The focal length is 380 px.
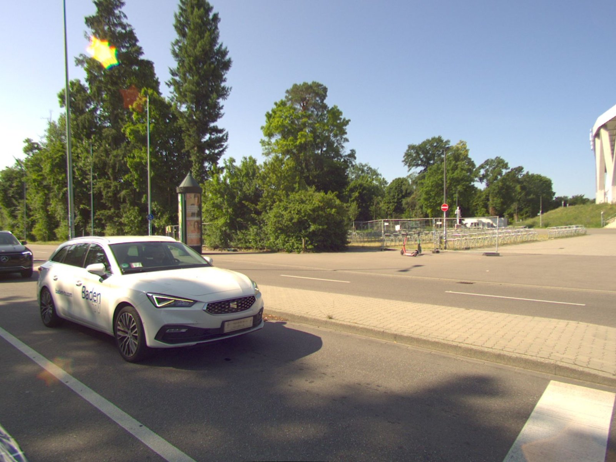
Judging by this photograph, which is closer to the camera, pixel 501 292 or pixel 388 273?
pixel 501 292

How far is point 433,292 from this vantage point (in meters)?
9.82

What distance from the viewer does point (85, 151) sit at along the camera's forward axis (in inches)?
1821

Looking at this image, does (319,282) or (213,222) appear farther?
(213,222)

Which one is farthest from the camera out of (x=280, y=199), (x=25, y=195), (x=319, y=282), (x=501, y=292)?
(x=25, y=195)

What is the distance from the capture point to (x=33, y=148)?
66470 mm

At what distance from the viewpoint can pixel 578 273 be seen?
13.6 metres

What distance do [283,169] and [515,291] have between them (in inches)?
758

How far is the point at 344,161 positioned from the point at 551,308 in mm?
47555

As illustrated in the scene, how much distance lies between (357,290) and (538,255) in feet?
46.4

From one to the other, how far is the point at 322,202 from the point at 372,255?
522cm

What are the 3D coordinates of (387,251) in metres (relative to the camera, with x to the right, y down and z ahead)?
(5.08, 1.28, 25.09)

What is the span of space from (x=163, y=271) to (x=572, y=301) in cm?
871

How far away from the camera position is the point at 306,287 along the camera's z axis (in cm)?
1067

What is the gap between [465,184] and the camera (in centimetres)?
7450

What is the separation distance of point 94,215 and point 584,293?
53.7m

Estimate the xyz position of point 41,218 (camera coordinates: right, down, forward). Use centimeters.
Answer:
(-4481, -196, 6245)

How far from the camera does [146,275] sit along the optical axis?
15.4ft

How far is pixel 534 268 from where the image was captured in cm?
1538

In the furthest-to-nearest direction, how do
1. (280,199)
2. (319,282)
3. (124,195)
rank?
(124,195), (280,199), (319,282)

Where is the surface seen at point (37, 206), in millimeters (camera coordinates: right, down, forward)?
(-45617, -4072, 62774)

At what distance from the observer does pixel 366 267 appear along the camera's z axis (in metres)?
16.9

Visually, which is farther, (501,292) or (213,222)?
(213,222)
